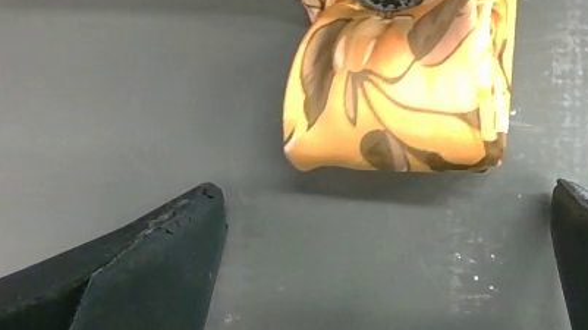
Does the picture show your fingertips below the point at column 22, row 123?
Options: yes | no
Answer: yes
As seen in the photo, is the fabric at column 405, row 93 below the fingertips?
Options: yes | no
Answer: no
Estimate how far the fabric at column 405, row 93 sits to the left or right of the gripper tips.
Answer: right: 0.2 inches
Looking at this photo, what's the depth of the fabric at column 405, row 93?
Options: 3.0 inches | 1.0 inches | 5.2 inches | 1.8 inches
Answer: 5.2 inches
